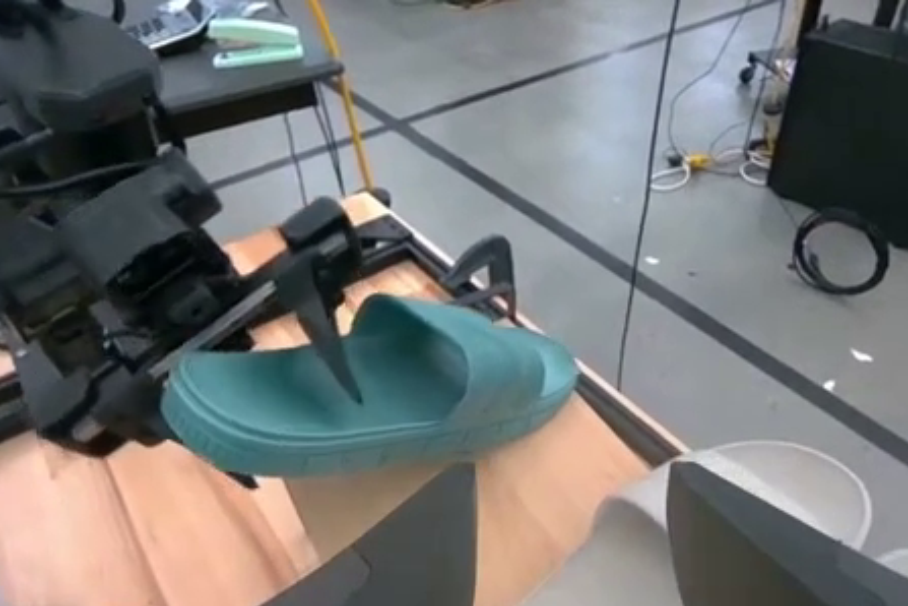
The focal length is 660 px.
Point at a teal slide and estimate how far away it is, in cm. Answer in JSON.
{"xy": [427, 348], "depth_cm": 40.2}
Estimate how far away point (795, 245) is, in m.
2.072
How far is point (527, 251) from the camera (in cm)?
228.3
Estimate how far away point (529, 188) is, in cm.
258.0
